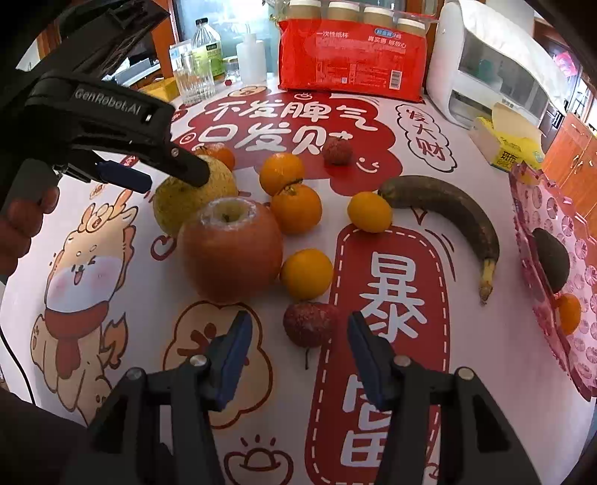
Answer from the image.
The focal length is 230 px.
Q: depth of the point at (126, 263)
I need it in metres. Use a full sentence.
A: The distance between the lens and the point at (126, 263) is 0.17 m.
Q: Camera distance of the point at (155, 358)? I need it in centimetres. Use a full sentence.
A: The depth of the point at (155, 358) is 13 cm.
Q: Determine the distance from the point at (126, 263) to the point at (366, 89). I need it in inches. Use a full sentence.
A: As the crow flies, the point at (126, 263) to the point at (366, 89) is 18 in.
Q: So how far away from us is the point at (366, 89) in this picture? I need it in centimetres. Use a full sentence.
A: From where the picture was taken, the point at (366, 89) is about 33 cm away.
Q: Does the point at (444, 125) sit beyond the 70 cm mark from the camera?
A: No
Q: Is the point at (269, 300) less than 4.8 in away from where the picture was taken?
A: No
